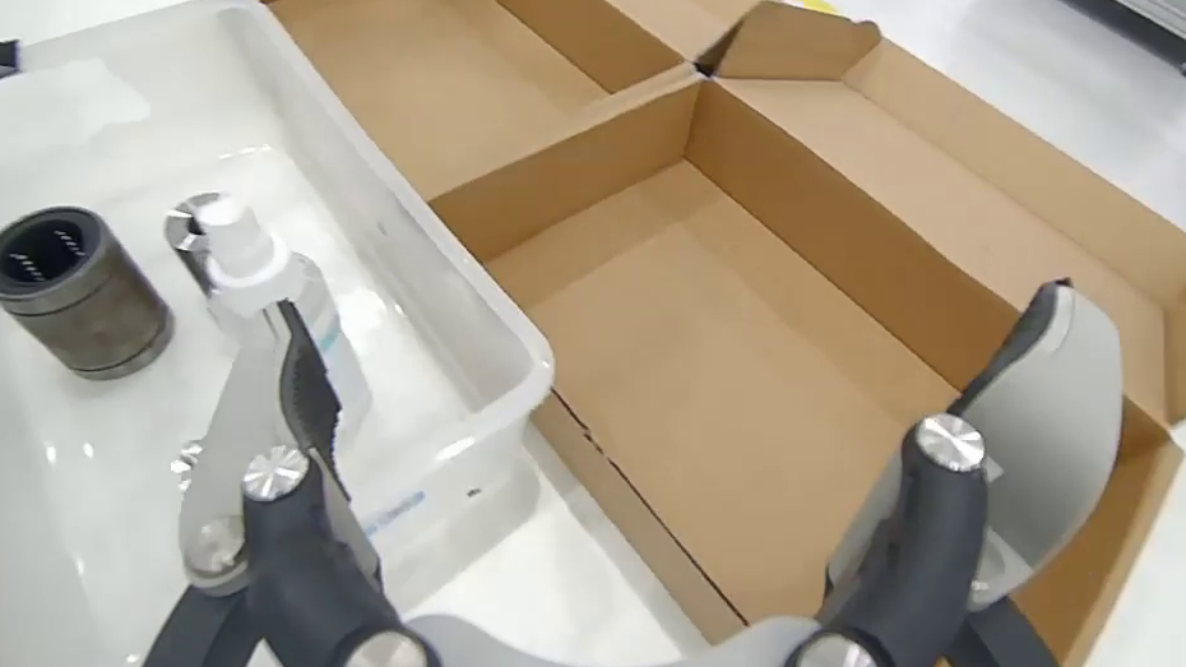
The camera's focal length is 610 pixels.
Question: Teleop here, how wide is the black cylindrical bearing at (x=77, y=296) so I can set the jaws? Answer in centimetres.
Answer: ~5.2 cm

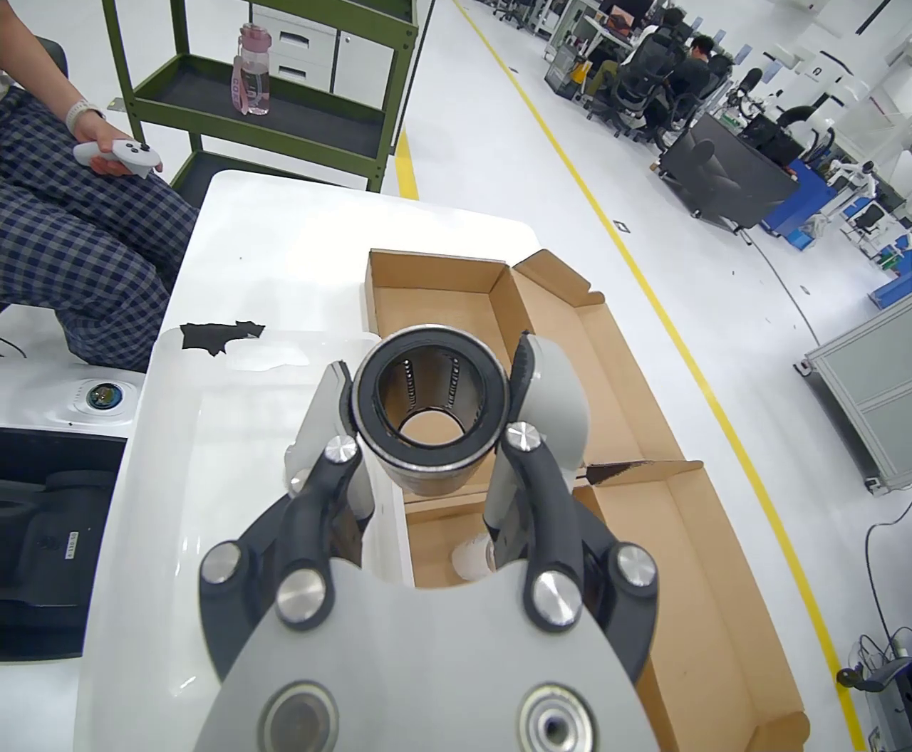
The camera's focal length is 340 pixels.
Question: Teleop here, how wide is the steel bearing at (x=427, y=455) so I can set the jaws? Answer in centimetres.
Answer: ~4.9 cm

